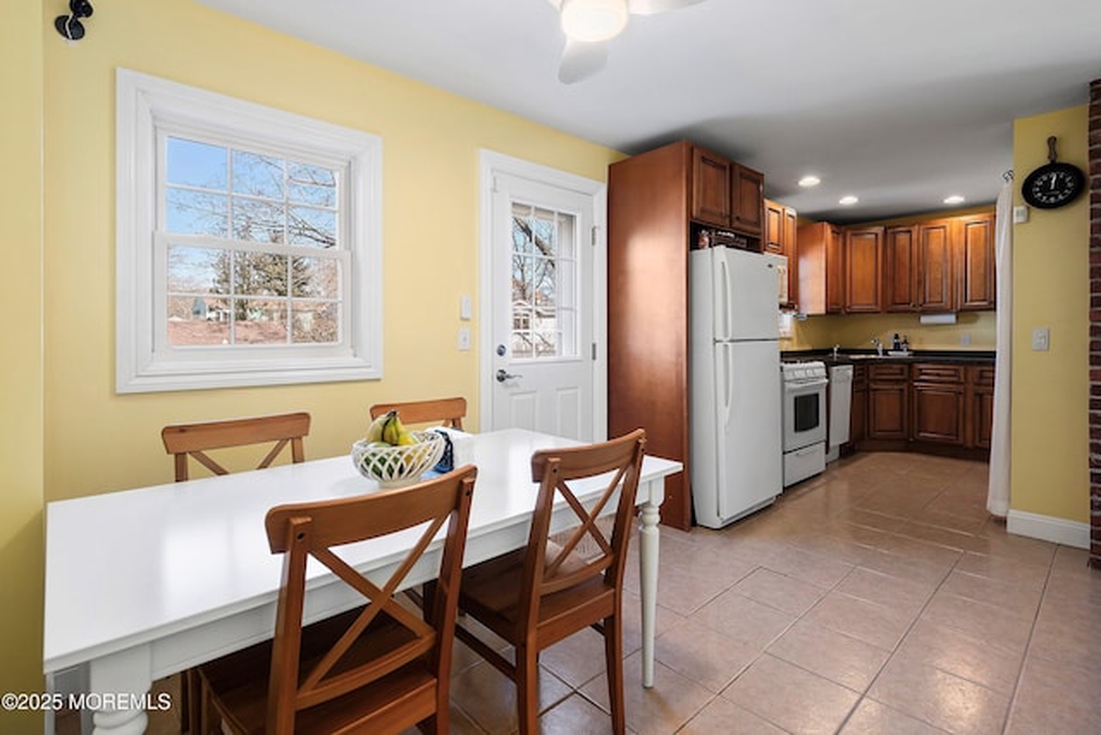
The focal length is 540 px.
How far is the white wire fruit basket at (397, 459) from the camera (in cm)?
141.9
